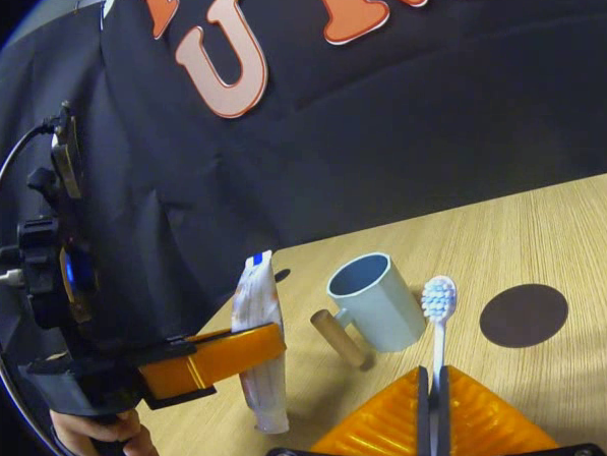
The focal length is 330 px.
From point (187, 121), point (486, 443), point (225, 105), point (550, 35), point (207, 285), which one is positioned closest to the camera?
point (486, 443)

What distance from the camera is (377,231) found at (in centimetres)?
64.3

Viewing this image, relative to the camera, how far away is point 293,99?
0.568 m

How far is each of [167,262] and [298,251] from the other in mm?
393

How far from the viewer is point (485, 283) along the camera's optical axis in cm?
32.4

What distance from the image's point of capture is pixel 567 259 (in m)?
0.268

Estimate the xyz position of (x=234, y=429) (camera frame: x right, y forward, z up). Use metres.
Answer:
(-0.121, 0.346, -0.283)

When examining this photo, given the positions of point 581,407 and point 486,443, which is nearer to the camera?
point 486,443

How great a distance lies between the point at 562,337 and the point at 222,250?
0.800 m

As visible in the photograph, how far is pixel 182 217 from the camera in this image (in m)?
0.857

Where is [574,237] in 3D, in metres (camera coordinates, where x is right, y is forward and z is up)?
(0.313, 0.287, -0.013)

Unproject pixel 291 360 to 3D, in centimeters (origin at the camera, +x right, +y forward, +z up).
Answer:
(-2.9, 40.6, -19.5)

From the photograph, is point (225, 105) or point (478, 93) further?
point (225, 105)

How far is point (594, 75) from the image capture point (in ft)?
0.864

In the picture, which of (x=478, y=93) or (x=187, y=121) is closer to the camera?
(x=478, y=93)

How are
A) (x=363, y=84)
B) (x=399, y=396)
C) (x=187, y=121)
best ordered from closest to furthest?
(x=399, y=396) → (x=363, y=84) → (x=187, y=121)

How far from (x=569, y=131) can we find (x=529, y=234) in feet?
0.646

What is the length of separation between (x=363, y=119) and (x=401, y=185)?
0.154 m

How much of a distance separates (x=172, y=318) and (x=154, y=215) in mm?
333

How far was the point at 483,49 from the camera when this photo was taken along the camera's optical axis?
1.111 ft

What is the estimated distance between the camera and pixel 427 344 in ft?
0.970

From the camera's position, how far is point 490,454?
6.2 centimetres

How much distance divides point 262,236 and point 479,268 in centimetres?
58.4
